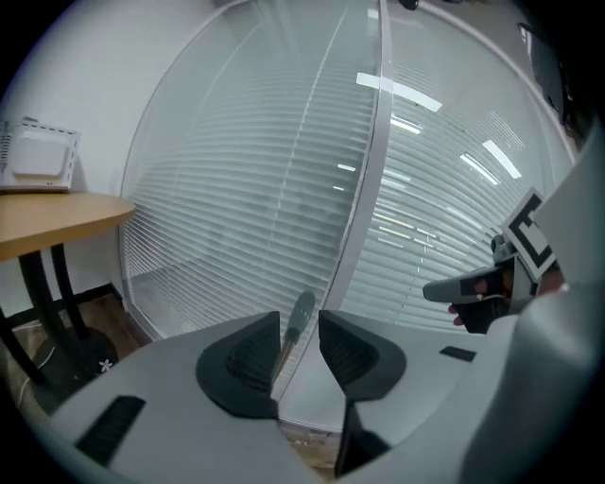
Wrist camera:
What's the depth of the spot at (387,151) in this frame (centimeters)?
roughly 24.0 cm
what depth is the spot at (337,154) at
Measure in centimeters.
roughly 25.7 cm
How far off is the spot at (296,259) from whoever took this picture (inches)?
roughly 11.7 in
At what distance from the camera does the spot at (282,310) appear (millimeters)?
roughly 316 mm
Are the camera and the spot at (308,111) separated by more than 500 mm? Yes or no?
no
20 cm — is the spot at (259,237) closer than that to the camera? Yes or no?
no
